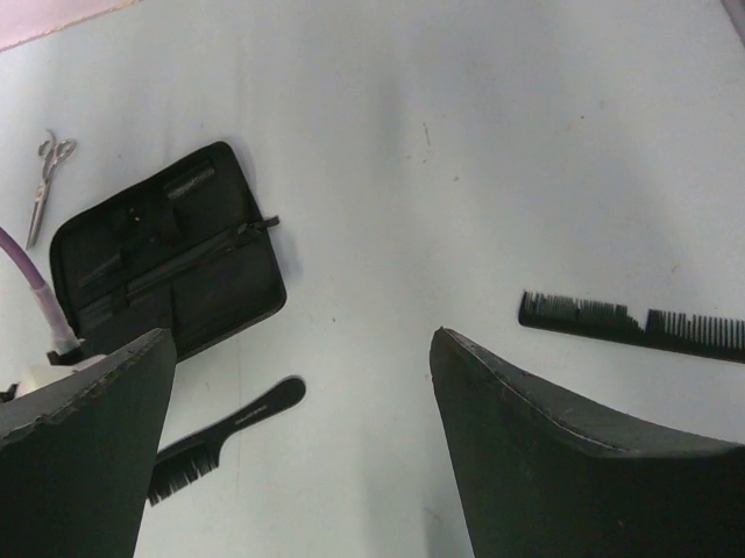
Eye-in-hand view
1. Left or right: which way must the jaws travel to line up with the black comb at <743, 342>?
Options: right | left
right
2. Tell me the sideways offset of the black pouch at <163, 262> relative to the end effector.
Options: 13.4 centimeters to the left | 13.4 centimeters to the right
13.4 centimeters to the left
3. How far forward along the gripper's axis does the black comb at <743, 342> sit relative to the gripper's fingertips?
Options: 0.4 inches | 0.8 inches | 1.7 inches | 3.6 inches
3.6 inches
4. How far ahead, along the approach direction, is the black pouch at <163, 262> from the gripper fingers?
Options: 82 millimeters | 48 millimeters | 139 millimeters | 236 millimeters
236 millimeters
